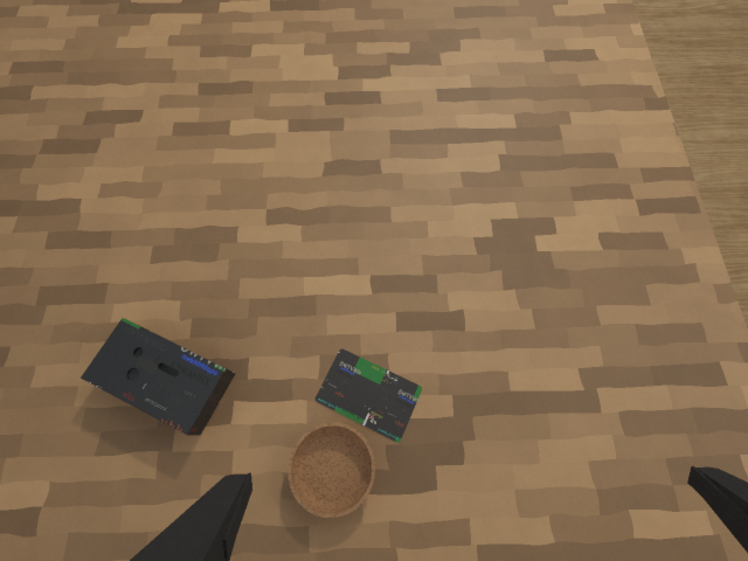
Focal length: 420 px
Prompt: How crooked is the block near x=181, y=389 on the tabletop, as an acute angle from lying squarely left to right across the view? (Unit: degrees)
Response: 25 degrees

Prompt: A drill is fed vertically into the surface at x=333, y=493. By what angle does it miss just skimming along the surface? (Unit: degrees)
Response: 90 degrees

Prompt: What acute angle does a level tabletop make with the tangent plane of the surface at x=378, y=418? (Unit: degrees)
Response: 0 degrees

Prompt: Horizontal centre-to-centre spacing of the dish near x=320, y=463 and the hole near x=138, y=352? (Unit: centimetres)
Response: 20 centimetres

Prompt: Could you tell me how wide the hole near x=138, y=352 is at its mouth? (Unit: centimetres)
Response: 1 centimetre

